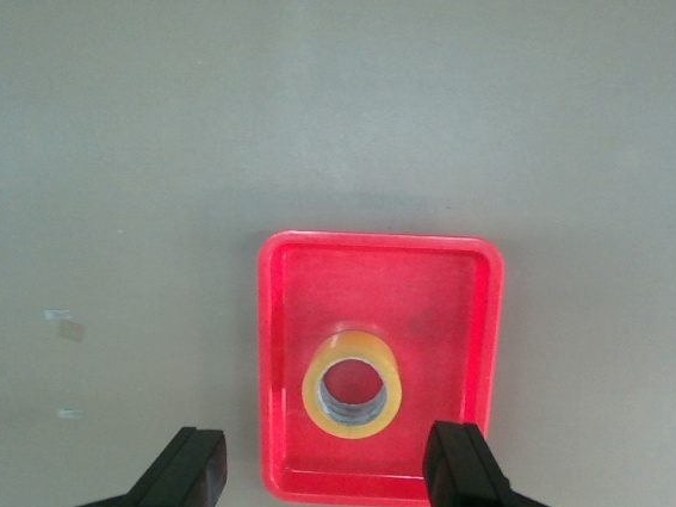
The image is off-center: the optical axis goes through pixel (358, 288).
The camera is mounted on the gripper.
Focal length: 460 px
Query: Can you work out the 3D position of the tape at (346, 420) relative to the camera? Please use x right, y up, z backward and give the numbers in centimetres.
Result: (-1.4, -15.1, -52.8)
